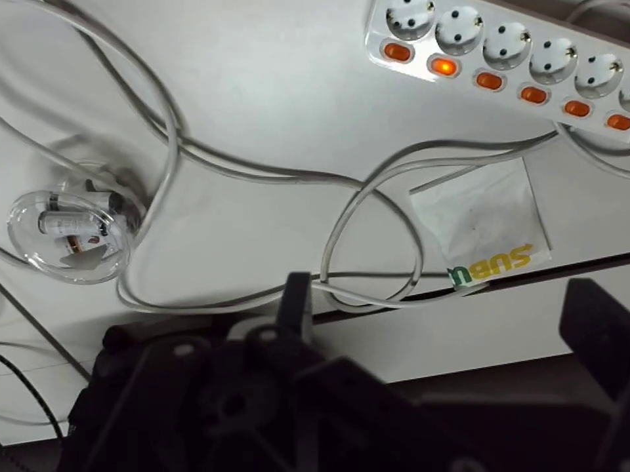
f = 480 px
Q: please estimate depth for point 462,320
[centimetres]
A: 65.2
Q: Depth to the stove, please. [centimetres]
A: not in the image
Q: How far back is point 609,219 relative to point 304,62, as seen by the camera (centimetres)?
A: 7.9
Q: Where along the depth axis is the white Subway napkin, counting from the camera (centimetres)?
A: 53.8
